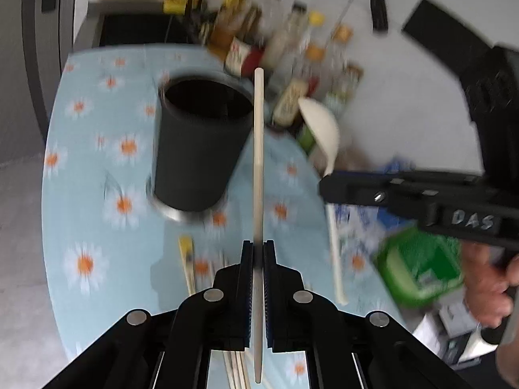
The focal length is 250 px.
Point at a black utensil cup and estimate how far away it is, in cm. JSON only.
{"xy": [198, 144], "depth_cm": 21.6}
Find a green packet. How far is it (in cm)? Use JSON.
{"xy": [420, 263], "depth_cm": 32.5}
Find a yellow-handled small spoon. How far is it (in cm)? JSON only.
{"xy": [187, 263], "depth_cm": 28.0}
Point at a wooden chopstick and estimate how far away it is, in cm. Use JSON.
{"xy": [258, 160], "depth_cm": 14.7}
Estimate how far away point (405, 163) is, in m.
0.37
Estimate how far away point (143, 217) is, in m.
0.30
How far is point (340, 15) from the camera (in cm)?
40.1
